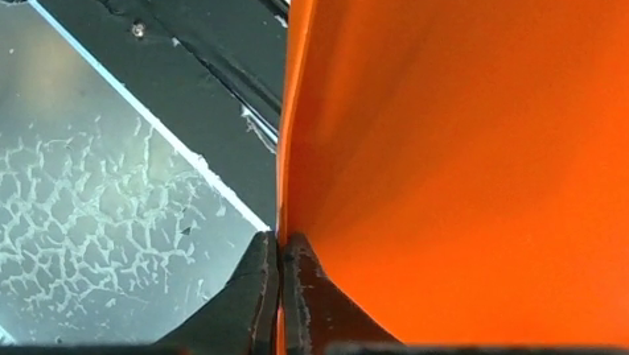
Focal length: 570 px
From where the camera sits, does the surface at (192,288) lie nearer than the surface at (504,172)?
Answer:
No.
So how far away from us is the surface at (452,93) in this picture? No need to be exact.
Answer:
~6 inches.
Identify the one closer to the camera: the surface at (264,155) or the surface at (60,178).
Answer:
The surface at (264,155).
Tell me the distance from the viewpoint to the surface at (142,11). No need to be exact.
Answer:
~15 inches.
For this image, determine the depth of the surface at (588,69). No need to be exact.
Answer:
~6 inches.
